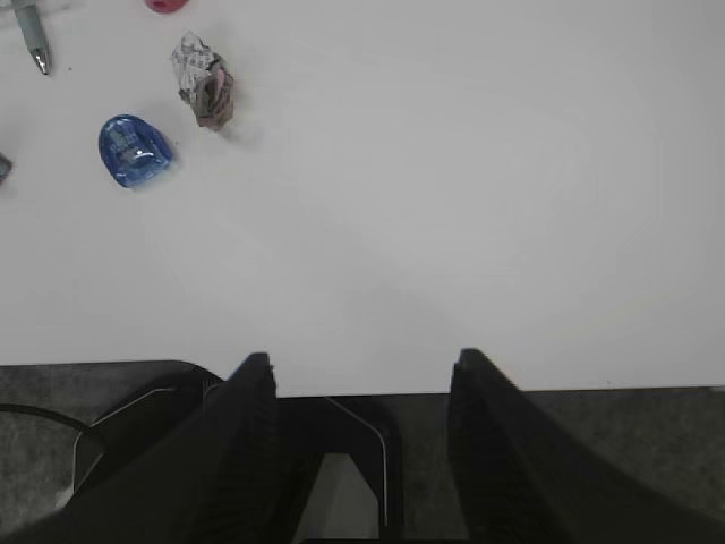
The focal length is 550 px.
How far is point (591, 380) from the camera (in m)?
0.32
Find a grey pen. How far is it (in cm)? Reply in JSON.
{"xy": [28, 19], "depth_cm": 36.0}
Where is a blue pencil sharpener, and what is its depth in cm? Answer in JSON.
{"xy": [134, 152], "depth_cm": 33.7}
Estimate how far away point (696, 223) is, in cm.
32.8
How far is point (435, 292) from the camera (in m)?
0.33
